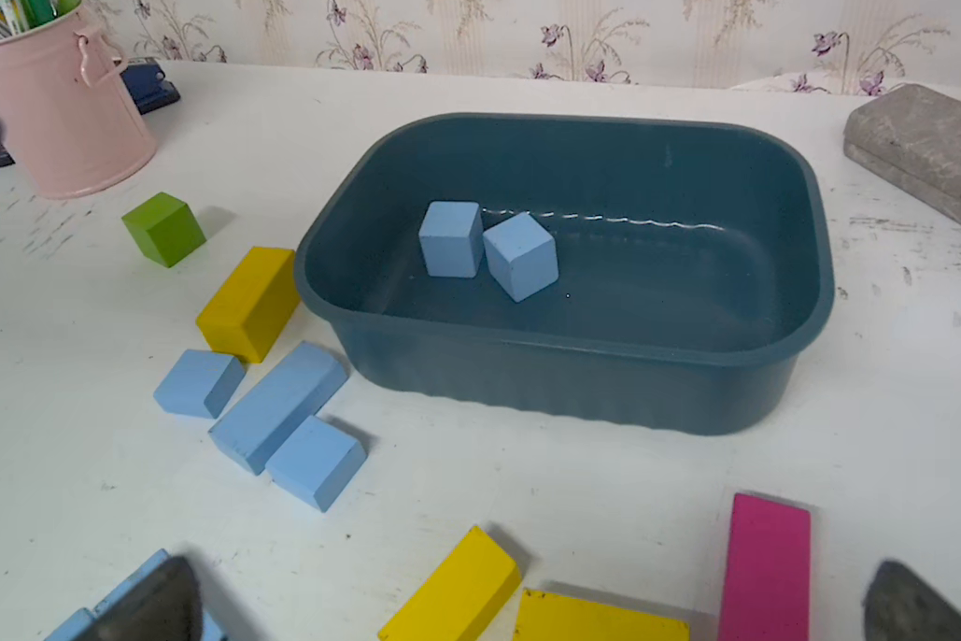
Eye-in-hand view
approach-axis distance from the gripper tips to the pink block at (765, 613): 3.2in
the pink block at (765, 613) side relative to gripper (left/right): Right
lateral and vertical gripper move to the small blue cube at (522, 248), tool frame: 0.4in left, 2.9in down
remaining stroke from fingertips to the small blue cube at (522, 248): 9.8in
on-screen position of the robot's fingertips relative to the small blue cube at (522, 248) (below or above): Below
